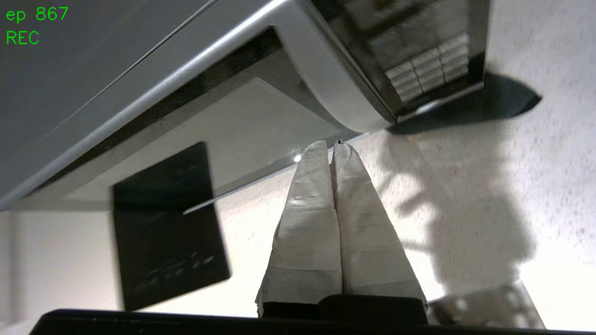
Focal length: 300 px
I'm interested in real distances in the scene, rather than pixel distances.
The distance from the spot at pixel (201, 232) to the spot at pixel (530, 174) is 47.9 cm.
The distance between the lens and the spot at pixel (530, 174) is 31.1 cm.
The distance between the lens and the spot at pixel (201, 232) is 52.3 cm.
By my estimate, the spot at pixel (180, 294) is 53.8 cm from the camera.
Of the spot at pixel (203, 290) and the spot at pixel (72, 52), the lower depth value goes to the spot at pixel (72, 52).
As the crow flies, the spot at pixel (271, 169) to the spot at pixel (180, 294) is 30.6 cm.
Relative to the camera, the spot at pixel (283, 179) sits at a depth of 45.9 cm.
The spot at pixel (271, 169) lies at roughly 43.3 cm from the camera.
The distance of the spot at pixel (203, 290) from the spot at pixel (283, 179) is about 24.5 cm.
